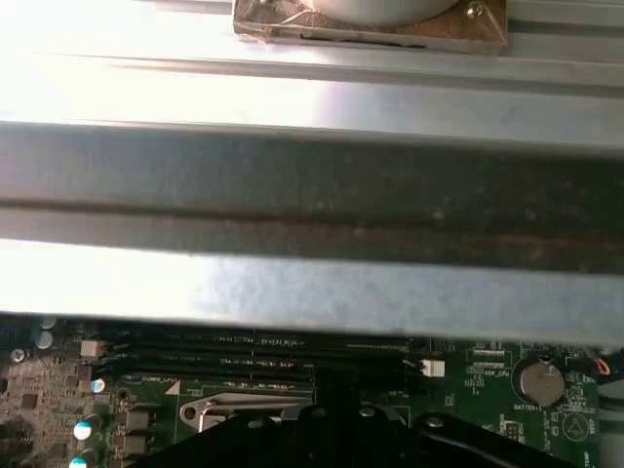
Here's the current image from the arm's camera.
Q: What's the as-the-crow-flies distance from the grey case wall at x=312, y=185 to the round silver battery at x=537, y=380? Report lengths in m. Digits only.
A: 0.186
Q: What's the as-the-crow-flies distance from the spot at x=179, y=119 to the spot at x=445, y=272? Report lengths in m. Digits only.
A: 0.217
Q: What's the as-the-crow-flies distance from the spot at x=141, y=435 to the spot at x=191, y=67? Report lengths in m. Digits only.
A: 0.197
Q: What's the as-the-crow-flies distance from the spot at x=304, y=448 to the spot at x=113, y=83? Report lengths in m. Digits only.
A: 0.225
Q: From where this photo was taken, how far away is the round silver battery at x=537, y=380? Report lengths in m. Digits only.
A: 0.175
